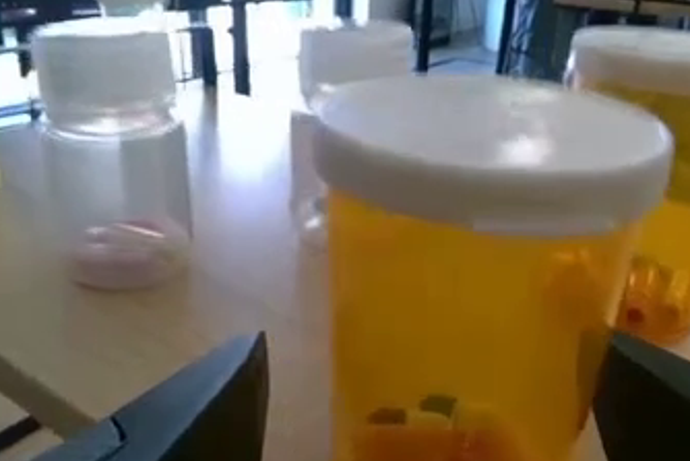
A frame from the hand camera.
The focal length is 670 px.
The arm brings its fingertips to the orange bottle near column 492, row 313 by translating the gripper 0.3 cm right, 2.1 cm up and 2.7 cm back.
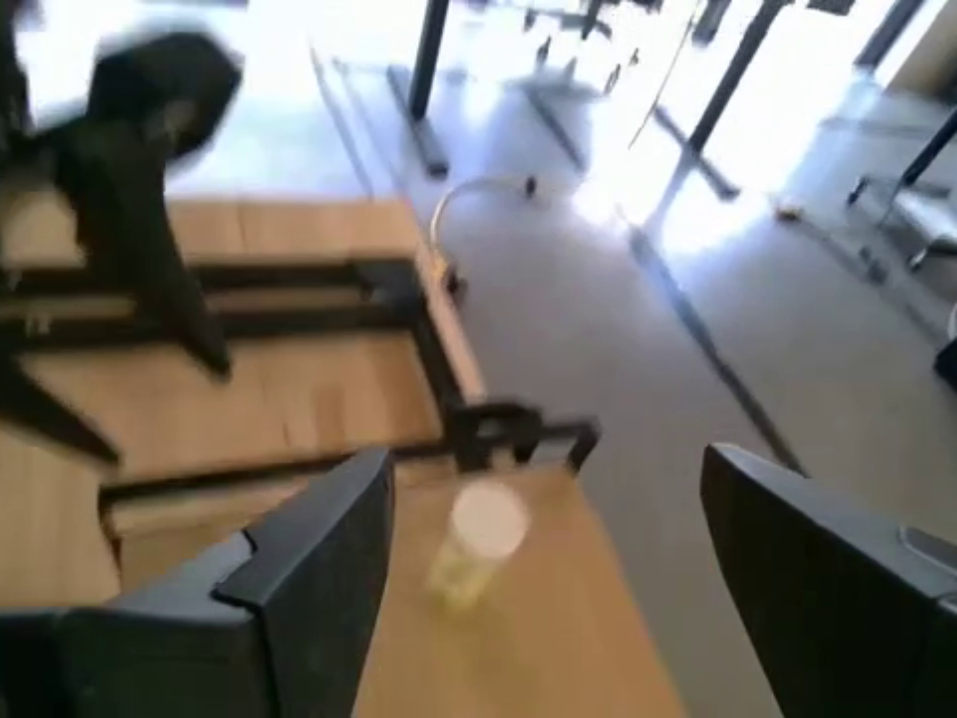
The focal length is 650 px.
The arm brings its fingertips to the yellow-green bottle near column 481, row 543 by translating the gripper 1.6 cm left, 7.7 cm down and 8.3 cm forward.
